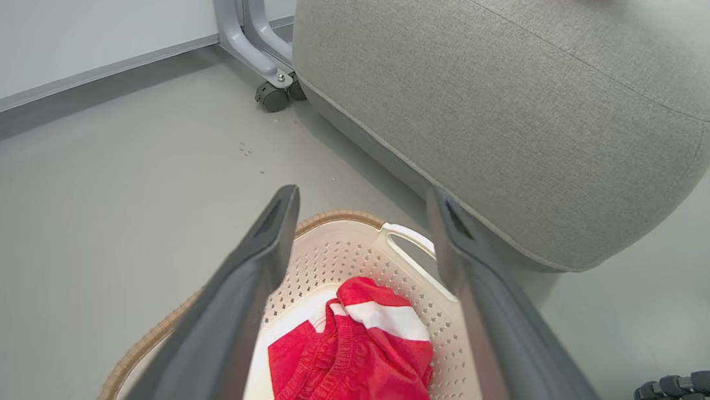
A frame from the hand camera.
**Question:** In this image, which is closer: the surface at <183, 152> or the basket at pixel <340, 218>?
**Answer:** basket at pixel <340, 218>

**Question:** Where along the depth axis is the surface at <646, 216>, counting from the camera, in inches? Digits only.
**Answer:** 12.4

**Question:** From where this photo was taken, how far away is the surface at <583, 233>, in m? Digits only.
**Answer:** 0.347

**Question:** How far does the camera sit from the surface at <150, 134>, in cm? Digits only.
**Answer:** 55.3

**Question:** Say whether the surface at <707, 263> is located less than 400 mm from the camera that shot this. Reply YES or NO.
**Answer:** NO

